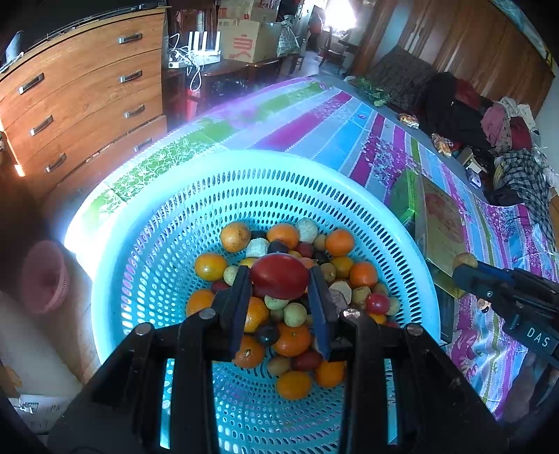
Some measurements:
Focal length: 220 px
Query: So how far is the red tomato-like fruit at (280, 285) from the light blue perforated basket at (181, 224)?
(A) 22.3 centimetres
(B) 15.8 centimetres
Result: B
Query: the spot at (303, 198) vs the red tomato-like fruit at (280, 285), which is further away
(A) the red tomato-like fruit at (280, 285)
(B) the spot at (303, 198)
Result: B
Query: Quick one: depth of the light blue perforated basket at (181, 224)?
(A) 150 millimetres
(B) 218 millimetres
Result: B
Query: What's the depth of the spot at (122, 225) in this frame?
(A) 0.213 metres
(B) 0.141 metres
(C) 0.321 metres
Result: B
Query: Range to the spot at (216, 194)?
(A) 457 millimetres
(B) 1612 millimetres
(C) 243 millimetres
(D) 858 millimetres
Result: C
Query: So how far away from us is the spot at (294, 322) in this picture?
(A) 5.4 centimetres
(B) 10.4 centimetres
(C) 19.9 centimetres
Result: C
